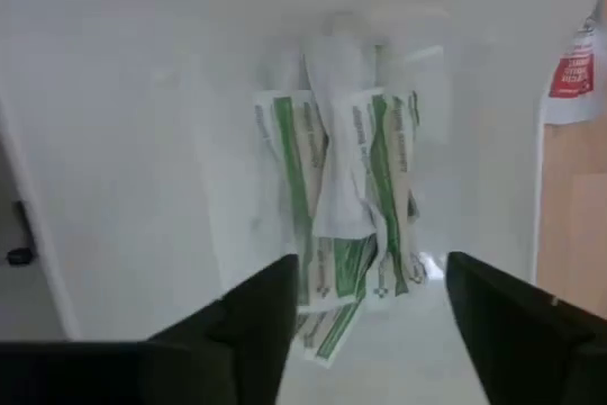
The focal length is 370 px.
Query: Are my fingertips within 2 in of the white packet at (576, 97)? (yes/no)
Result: No
